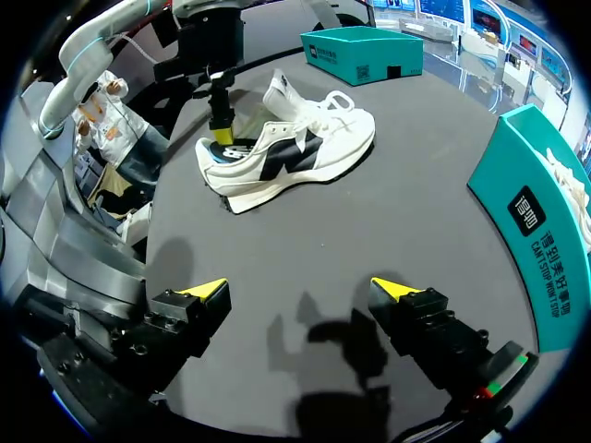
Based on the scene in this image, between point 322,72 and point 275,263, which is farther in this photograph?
point 322,72

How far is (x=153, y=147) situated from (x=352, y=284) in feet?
4.361

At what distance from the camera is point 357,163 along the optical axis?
1.002 feet

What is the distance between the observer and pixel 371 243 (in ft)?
0.773

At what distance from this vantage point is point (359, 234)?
0.245 metres

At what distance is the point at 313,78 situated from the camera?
0.533 m

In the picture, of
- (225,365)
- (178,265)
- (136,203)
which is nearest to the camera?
(225,365)

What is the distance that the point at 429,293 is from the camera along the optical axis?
2.98 inches

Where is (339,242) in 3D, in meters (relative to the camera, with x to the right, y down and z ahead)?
(0.054, 0.038, 0.248)

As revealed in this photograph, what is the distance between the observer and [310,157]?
271mm

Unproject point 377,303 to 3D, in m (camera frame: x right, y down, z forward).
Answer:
(0.049, 0.055, 0.104)

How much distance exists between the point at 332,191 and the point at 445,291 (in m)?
0.215

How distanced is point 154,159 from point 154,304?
1348mm

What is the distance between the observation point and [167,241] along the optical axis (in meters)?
0.326

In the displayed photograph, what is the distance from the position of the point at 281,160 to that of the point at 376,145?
0.599ft

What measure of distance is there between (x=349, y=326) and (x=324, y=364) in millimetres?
55

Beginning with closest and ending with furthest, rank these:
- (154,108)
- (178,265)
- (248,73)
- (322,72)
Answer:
(178,265)
(322,72)
(248,73)
(154,108)

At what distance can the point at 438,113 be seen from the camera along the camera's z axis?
0.331 meters

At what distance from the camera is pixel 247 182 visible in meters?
0.267

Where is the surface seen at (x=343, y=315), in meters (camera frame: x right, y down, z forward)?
(0.053, 0.118, 0.200)

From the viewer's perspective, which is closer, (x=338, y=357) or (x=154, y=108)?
(x=338, y=357)

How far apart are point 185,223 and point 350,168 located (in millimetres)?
320
